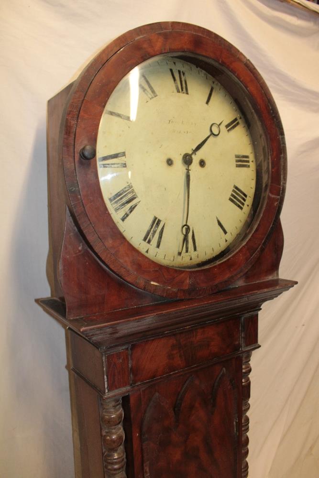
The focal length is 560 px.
Operator: Confirm or deny: the clock dial at 177,164 is wider than 24 centimetres.
Robot: yes
Operator: Judging by the image, how wide do you think the clock bezel at 88,179 is, in centimeters? Roughly is fine.
Robot: 40
Operator: For this image, determine the depth of the wood grain panel at 183,350. Answer in centimeters. Roughly is fine.
Robot: 92
